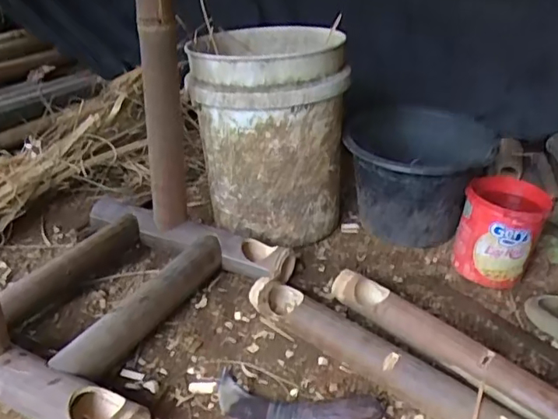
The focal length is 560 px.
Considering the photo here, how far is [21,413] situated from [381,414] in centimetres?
44.9

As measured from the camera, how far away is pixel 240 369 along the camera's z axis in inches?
31.05

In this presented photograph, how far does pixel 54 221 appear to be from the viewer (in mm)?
1136

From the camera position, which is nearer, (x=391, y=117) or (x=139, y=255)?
(x=139, y=255)

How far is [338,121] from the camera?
1016 millimetres

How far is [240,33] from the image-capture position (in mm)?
1082

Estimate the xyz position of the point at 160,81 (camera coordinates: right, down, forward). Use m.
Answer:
(-0.189, -0.204, 0.886)

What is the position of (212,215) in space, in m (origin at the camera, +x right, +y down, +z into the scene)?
(-0.139, 0.012, 1.156)

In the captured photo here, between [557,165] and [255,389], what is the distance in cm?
91.5

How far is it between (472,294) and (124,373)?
1.941 ft

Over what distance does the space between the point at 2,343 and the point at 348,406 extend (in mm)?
444

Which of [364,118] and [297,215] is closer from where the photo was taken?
[297,215]

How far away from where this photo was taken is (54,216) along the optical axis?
1155mm

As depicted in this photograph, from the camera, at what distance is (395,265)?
3.390 feet

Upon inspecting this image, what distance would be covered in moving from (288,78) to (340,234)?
0.35m

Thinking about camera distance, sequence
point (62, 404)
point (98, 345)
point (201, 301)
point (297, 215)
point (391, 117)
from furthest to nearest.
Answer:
point (391, 117)
point (297, 215)
point (201, 301)
point (98, 345)
point (62, 404)

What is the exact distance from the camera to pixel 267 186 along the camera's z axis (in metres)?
1.00

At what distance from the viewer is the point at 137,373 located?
78.1 centimetres

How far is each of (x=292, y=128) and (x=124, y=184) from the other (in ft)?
1.73

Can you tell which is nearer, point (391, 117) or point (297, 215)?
point (297, 215)

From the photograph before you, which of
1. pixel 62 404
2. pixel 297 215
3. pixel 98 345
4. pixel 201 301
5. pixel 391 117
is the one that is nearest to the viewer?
pixel 62 404

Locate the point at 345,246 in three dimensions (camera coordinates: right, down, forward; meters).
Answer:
(0.130, 0.073, 1.091)

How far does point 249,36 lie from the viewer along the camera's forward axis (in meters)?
1.09
